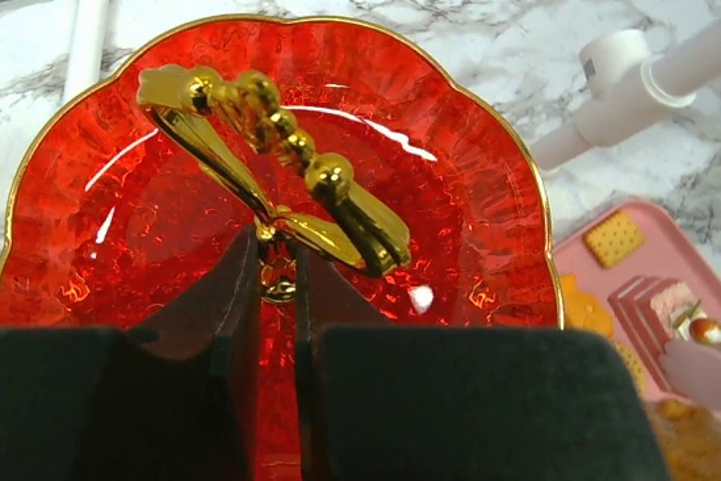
<question>lateral offset of the pink tray near x=666, y=254 from the gripper fingers?</question>
<answer>Right 31.6 cm</answer>
<question>Is the pink tray near x=666, y=254 still farther away than 30 cm along the line the tool tip is pointing? Return a boolean.</question>
<answer>False</answer>
